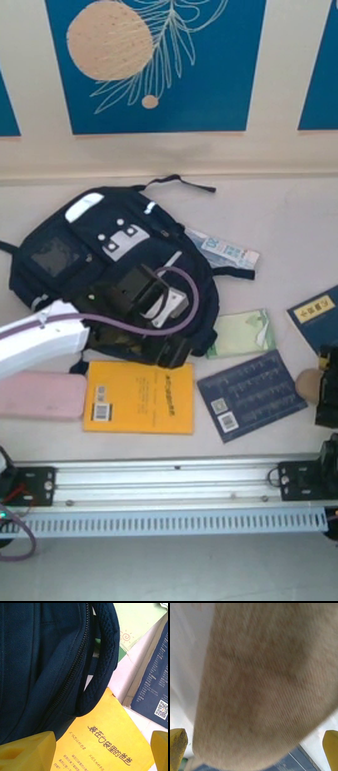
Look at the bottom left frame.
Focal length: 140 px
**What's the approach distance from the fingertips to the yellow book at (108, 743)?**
63 millimetres

